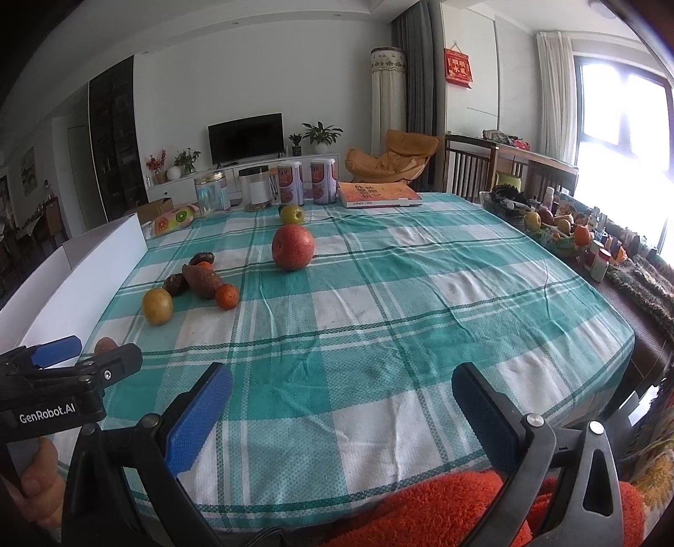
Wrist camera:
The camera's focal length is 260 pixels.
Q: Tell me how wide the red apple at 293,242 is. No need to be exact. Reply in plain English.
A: Just about 6 centimeters.
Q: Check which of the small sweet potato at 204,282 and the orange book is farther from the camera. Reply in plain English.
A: The orange book is more distant.
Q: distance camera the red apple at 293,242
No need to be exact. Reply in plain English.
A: I'd estimate 35 centimeters.
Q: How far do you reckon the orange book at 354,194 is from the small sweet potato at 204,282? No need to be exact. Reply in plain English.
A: That's roughly 46 centimeters.
